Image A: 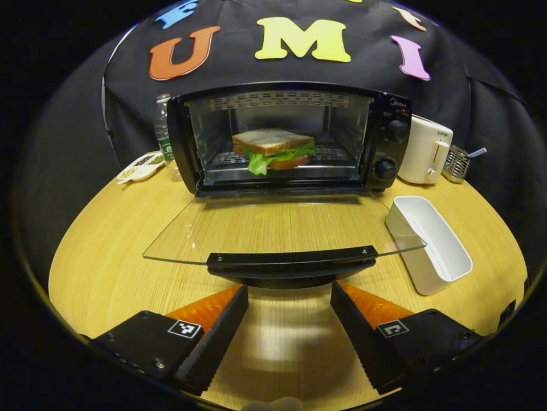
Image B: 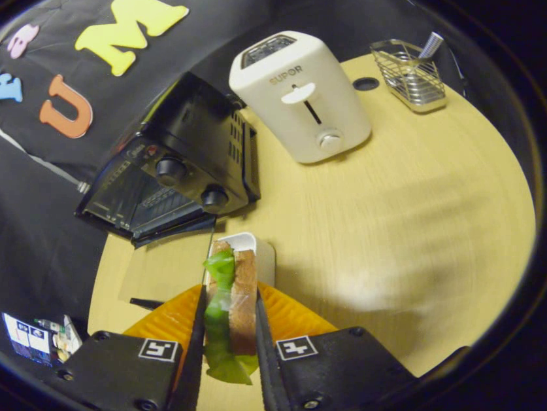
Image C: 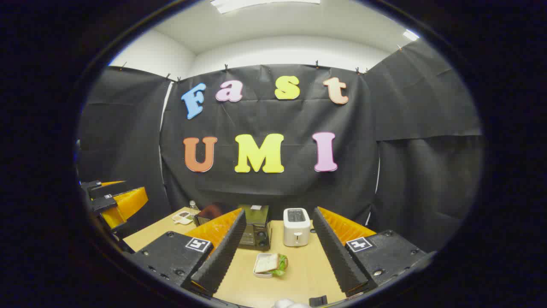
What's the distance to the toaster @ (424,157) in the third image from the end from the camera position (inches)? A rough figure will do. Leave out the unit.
10
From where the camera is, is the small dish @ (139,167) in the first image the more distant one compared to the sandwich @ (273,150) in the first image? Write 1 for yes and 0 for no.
1
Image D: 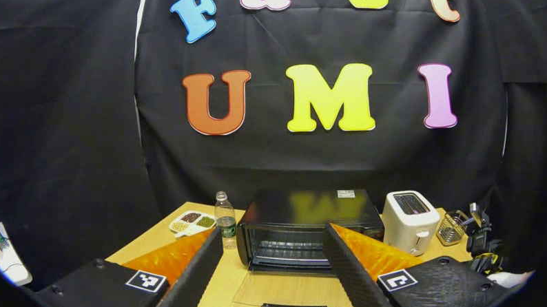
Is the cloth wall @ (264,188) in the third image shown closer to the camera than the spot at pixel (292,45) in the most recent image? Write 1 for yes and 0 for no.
0
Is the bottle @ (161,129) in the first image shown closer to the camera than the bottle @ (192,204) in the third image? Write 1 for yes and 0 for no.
1
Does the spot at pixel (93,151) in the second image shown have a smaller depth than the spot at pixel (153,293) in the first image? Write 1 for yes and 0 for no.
0
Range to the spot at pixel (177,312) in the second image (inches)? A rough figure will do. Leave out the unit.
4
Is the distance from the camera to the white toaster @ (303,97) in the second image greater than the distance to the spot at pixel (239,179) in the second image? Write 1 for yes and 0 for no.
0
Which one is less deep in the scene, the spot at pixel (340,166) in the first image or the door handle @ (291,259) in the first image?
door handle @ (291,259) in the first image
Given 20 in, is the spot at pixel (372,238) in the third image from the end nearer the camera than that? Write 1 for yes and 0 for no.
1
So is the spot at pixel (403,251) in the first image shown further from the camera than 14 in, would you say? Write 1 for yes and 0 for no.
0
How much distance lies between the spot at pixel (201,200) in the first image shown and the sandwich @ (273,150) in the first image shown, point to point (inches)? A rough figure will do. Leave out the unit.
6
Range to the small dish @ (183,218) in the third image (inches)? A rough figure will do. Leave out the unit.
28
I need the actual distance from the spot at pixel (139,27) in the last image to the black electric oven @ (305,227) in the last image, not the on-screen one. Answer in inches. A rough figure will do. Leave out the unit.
52
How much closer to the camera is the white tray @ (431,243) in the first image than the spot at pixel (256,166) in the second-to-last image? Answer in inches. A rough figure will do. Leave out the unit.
31
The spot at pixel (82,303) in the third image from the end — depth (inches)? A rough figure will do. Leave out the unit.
31
